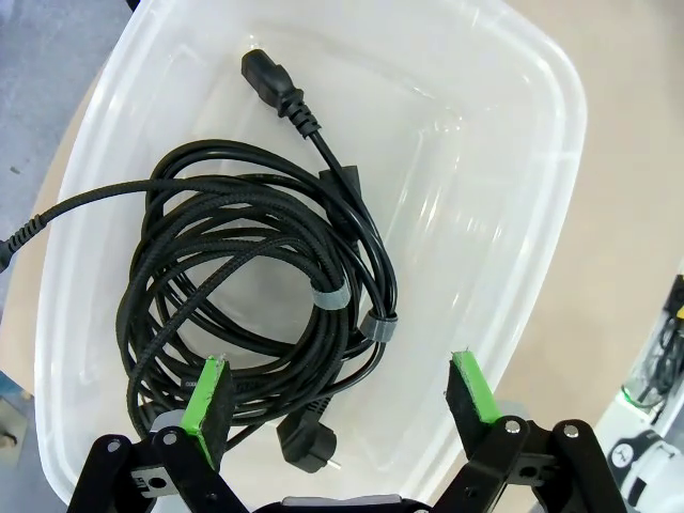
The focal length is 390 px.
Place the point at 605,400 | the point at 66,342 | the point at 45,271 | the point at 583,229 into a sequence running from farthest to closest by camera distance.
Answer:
1. the point at 605,400
2. the point at 583,229
3. the point at 66,342
4. the point at 45,271

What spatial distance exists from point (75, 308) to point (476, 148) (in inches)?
9.84

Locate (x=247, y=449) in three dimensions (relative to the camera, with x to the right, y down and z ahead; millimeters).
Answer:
(-77, 153, 288)

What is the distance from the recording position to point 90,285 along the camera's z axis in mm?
165

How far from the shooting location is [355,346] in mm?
223

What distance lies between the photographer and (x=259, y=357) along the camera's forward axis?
257 millimetres

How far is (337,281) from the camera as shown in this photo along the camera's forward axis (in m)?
0.182

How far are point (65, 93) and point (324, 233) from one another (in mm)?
1268

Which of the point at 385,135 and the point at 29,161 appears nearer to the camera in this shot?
the point at 385,135

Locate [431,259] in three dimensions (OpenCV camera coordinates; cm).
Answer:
(6.7, -0.3, 28.2)

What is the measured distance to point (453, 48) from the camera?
0.611 ft

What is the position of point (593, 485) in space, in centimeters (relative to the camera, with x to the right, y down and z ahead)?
(6.0, 5.2, 6.6)

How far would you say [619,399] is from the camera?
52.6 centimetres

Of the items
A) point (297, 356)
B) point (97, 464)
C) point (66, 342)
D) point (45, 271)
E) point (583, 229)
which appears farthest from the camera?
point (583, 229)

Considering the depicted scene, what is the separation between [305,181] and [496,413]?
15.4 centimetres

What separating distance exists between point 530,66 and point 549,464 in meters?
0.179

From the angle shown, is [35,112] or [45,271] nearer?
[45,271]

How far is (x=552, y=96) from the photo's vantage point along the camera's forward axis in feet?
0.539

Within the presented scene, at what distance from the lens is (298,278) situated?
259 millimetres

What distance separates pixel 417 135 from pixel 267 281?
14.3 centimetres

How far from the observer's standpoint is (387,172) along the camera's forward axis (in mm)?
256

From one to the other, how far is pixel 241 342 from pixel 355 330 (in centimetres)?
6.7

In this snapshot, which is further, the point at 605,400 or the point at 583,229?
the point at 605,400
